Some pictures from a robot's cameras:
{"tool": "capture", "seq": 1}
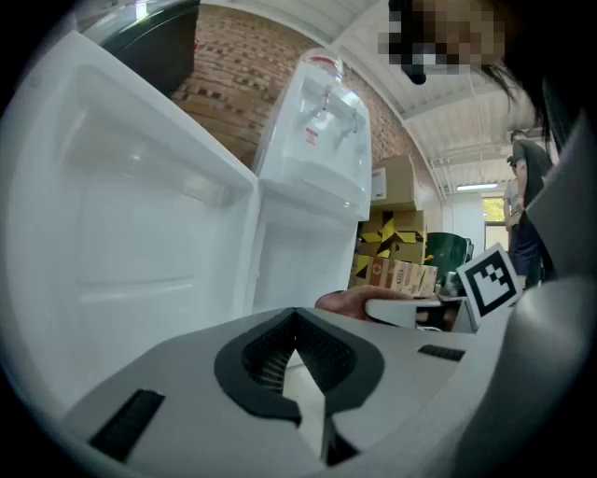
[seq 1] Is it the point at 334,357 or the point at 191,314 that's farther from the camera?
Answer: the point at 191,314
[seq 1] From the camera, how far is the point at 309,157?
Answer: 298 millimeters
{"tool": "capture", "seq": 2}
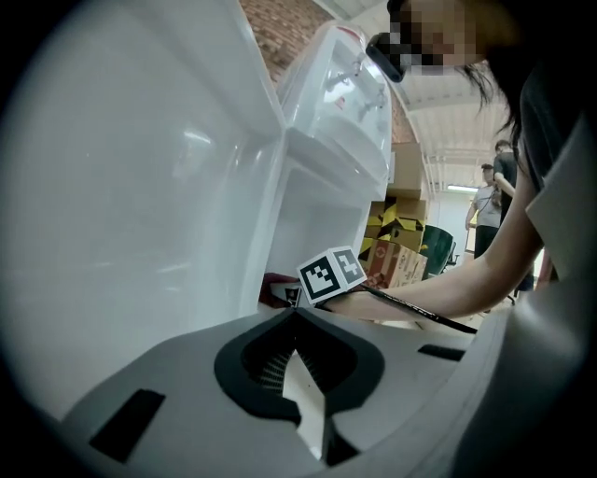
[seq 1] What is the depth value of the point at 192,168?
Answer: 123 millimeters
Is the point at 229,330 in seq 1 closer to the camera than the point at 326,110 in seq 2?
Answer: yes
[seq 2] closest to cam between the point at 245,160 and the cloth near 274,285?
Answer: the point at 245,160
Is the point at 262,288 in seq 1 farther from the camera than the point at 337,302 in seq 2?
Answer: yes
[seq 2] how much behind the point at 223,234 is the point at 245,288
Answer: 21 millimeters
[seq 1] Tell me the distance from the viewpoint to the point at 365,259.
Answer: 509 millimeters
